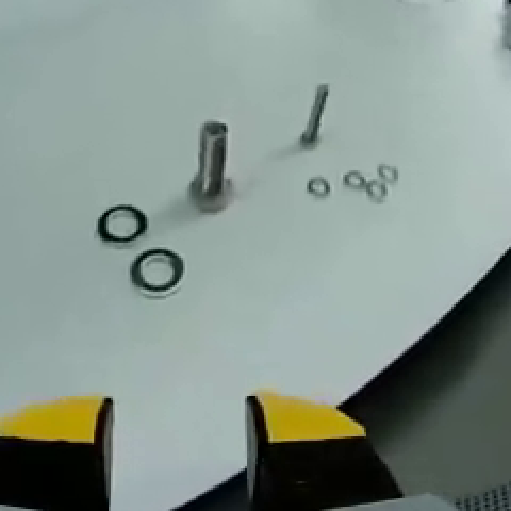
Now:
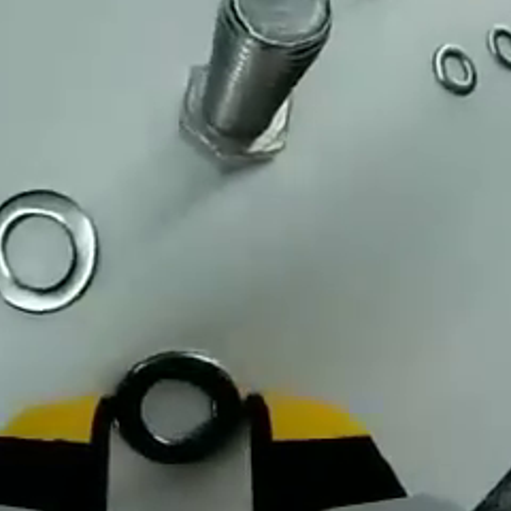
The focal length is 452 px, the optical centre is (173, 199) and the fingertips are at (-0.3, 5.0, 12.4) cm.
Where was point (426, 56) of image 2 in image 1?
[304, 180]
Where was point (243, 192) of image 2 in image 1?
[209, 221]
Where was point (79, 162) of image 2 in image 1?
[138, 195]
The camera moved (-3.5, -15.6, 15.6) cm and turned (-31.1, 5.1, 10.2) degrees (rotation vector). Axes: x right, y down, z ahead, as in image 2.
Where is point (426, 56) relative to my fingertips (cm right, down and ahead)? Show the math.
In image 1: (304, 180)
Lens distortion: too large to triangulate
Depth by eye ≈ 13.6 cm
Right of the camera ≈ 9.0 cm
Down from the camera ≈ -5.1 cm
Offset = (right, down, depth) - fingertips = (9.0, -5.1, 13.6) - (-0.3, 5.0, 12.4) = (9.3, -10.1, 1.2) cm
Between the fingers? no
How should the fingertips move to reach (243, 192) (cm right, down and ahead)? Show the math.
In image 1: (209, 221)
Lens distortion: small
With the camera's turn undone = (209, 221) rotated by (31.1, -5.1, -10.2) degrees = (149, -47)
Shift in y = -47 - 192 = -239 px
Pixels from centre = -47 - 199 = -246 px
Depth = (focal length × move down - pixels from centre × move ahead) / shift = (452 × (-15.6) - (-246) × 15.6) / (-239) = (-7051.2 - (-3837.6)) / (-239) = -3213.6 / (-239) = 13.4 cm
Right of the camera = (x - centre x) × depth / focal length = (243 - 173) × 13.4 / 452 = 2.1 cm
Down from the camera = (y - centre y) × depth / focal length = (192 - 199) × 13.4 / 452 = -0.2 cm
Offset = (right, down, depth) - fingertips = (2.1, -0.2, 13.4) - (-0.3, 5.0, 12.4) = (2.4, -5.2, 1.0) cm
Between the fingers? no
